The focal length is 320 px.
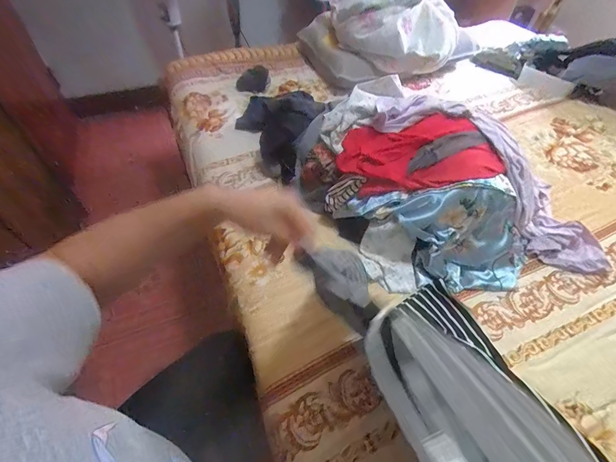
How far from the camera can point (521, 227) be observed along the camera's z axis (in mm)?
708

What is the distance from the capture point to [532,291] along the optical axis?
2.240 feet

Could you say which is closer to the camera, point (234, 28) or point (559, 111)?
point (559, 111)

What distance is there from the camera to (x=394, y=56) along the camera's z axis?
1.082m

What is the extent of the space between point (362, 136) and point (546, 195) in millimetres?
525

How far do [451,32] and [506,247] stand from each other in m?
0.831

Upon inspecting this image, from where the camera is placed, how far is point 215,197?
36.9 centimetres

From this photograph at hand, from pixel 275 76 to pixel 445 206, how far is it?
2.782ft

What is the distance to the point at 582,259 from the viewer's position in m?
0.713

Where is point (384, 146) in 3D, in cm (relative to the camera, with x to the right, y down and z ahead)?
(16.3, -18.0, 67.6)

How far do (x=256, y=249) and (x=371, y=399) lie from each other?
0.387 metres

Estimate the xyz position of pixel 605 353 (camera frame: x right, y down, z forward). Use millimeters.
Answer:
(575, 237, 612)

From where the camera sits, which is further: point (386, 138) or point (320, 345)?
point (386, 138)

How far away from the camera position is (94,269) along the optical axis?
378 mm

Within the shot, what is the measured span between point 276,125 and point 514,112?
2.840ft

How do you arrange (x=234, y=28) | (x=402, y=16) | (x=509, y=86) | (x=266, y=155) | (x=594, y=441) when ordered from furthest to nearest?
(x=234, y=28) > (x=509, y=86) > (x=402, y=16) > (x=266, y=155) > (x=594, y=441)

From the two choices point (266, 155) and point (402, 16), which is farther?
point (402, 16)

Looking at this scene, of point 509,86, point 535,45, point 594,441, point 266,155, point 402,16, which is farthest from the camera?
point 535,45

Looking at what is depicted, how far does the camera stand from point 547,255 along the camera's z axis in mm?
730

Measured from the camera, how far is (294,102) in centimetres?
83.6

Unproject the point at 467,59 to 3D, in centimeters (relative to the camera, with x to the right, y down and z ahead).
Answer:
(66.6, -71.5, 132.0)

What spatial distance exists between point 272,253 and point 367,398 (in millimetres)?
351

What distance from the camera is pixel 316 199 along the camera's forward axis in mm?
779
